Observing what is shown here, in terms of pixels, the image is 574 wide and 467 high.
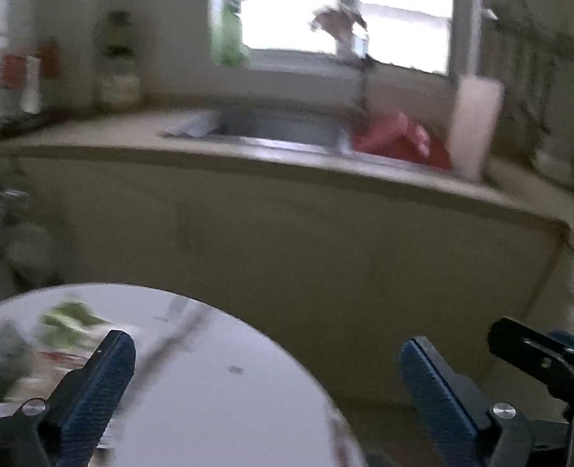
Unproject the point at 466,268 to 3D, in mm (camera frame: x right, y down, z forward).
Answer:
(385, 74, 679)

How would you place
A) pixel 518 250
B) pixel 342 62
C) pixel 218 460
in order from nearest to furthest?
pixel 218 460 → pixel 518 250 → pixel 342 62

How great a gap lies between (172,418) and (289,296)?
1.757 ft

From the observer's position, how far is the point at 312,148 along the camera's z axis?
2.414 ft

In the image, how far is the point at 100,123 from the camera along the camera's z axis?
90.8cm

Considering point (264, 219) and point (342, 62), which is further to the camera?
point (342, 62)

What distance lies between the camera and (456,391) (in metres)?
0.077

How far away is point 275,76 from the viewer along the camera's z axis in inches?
44.78

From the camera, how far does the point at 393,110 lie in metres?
1.096

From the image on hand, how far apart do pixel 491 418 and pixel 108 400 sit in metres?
0.100

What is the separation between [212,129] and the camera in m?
0.888

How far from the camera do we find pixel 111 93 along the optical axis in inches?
43.10

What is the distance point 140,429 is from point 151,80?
4.149 ft

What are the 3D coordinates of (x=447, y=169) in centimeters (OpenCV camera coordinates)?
(38.9, -15.4, 77.4)

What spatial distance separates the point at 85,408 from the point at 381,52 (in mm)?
1273

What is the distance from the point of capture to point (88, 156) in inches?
28.81
